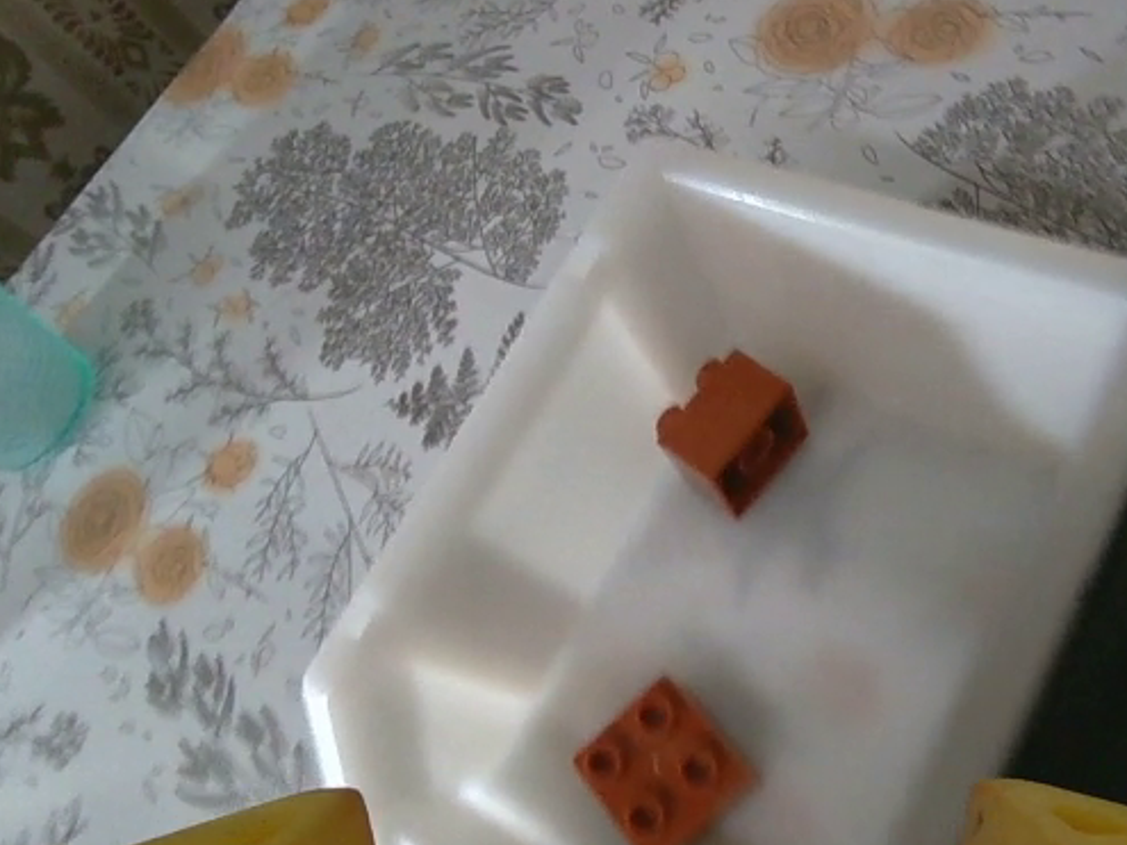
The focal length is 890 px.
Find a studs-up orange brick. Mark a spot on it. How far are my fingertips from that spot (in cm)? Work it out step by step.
Where the fingertips would meet: at (669, 830), depth ≈ 9.3 cm
Studs-up orange brick: at (663, 770), depth ≈ 20.5 cm
Forward = object depth - fingertip depth = 20.5 - 9.3 = 11.2 cm
Right of the fingertips ≈ 0.0 cm
Down from the fingertips ≈ 2.9 cm
Straight-line distance = √(forward² + right² + down²) = √(11.2² + 0.0² + 2.9²) = 11.6 cm
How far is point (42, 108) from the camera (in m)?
0.44
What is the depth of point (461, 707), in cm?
21.1
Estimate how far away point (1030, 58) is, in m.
0.27
